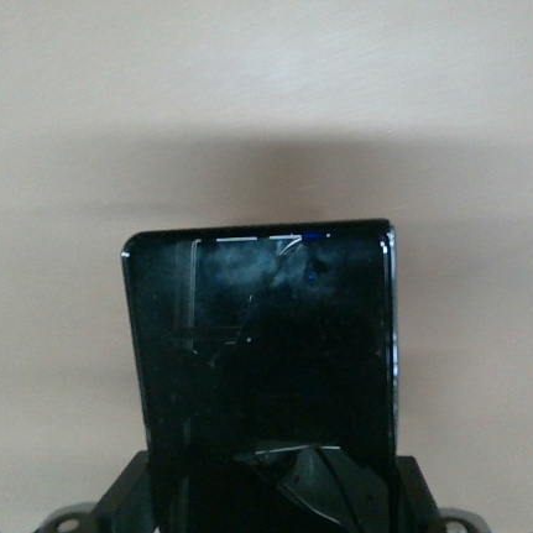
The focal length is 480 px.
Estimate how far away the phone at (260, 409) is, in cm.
13.5
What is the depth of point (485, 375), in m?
0.216
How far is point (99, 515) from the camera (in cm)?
11.8
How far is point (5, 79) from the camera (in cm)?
17.8
